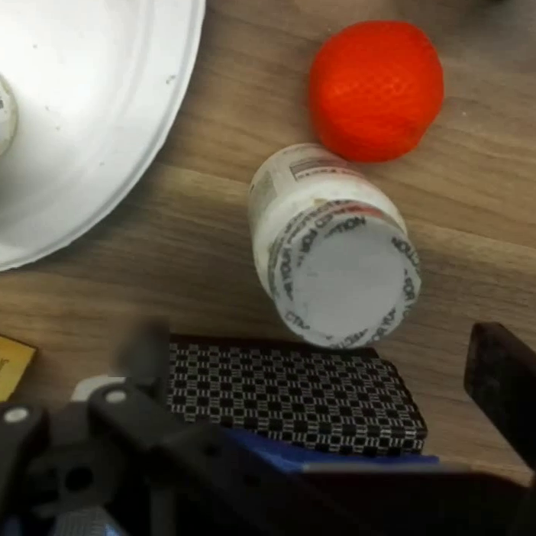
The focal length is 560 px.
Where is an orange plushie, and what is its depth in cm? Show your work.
Location: (376, 90)
Endpoints: (376, 20), (376, 162)
Size in the image = 162 - 20 = 142 px
Real size ≈ 4.4 cm
Depth = focal length · real size / size in the image = 560 · 4.4 / 142 = 17.4 cm
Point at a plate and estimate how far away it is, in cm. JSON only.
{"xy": [90, 138], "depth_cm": 20.7}
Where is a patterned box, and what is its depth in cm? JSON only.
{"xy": [288, 395], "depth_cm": 20.8}
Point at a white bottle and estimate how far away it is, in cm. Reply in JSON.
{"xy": [334, 253], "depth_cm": 13.8}
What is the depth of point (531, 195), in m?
0.223
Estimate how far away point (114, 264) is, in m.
0.237
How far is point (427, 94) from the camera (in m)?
0.173
